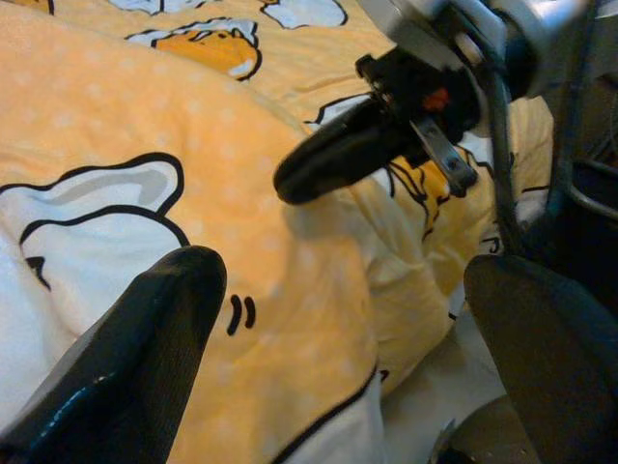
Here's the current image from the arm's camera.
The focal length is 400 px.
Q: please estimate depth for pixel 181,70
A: Approximately 28.5 centimeters.
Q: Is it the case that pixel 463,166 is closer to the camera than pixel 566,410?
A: No.
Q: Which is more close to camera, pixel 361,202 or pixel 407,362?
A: Pixel 361,202.
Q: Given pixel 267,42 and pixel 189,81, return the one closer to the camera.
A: Pixel 189,81.
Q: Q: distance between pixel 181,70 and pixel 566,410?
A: Approximately 30.0 centimeters.
